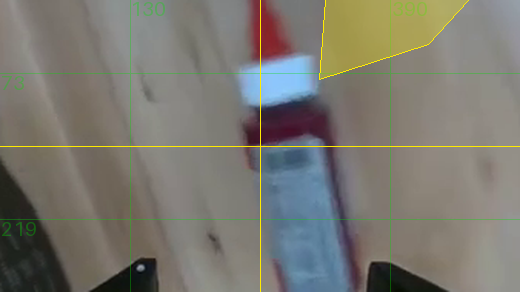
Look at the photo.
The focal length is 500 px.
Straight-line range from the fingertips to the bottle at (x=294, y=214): 0.080 metres.
